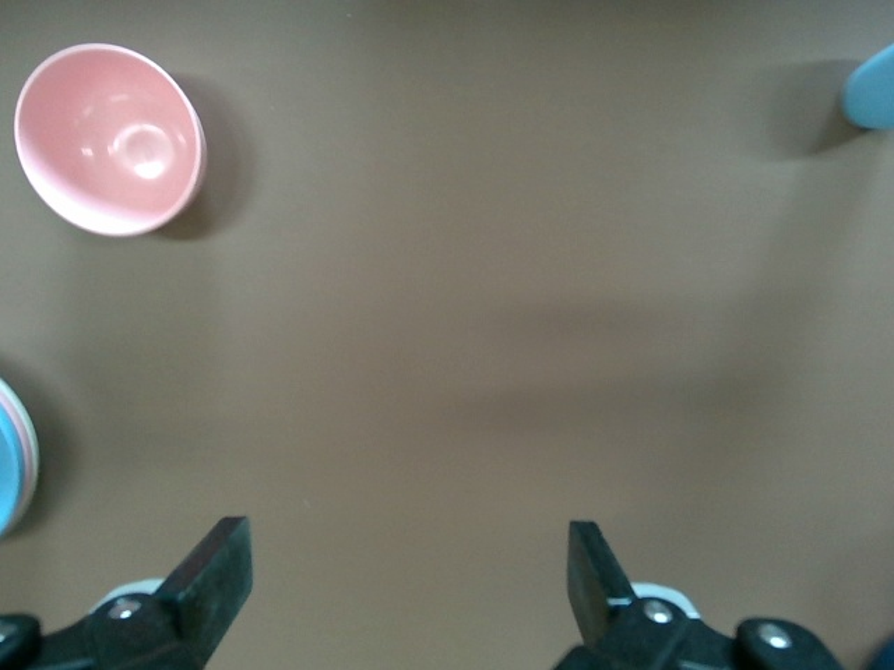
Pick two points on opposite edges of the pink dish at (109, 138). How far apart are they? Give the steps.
True size ≈ 13.4 cm
Opposite edges: (39, 195), (176, 85)
Apparent size = √((176 - 39)² + (195 - 85)²) = 176 px
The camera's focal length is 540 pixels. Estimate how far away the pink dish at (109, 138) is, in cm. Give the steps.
Distance from the camera = focal length × true size / apparent size = 540 × 13.4 / 176 = 41.1 cm
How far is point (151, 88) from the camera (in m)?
0.423
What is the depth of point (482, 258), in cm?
47.9
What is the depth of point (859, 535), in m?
0.550
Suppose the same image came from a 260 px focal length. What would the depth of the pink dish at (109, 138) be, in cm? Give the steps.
Distance from the camera = focal length × true size / apparent size = 260 × 13.4 / 176 = 19.8 cm
